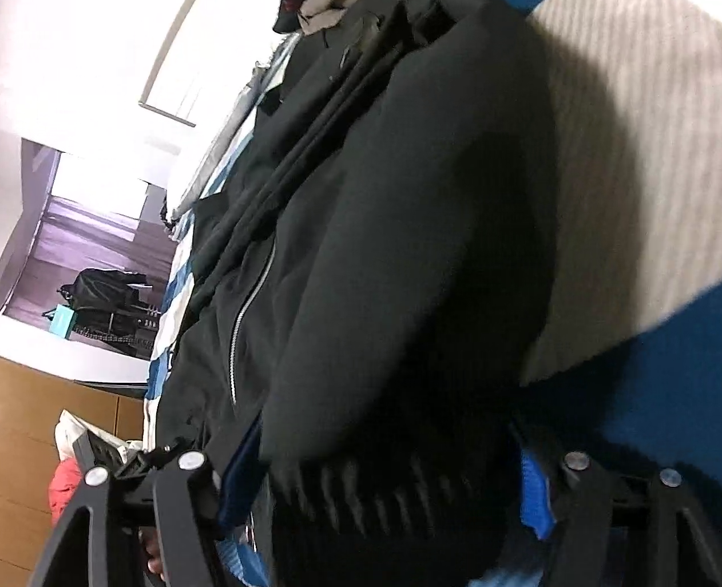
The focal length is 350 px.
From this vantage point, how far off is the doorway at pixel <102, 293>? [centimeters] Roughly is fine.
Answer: About 242 cm
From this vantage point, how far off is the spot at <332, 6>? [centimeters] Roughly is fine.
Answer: About 50 cm
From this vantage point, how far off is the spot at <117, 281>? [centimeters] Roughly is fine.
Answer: About 259 cm
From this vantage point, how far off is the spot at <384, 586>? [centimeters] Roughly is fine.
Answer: About 7 cm
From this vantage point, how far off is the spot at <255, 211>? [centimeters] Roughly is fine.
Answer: About 38 cm
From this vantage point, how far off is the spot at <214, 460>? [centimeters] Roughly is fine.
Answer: About 8 cm
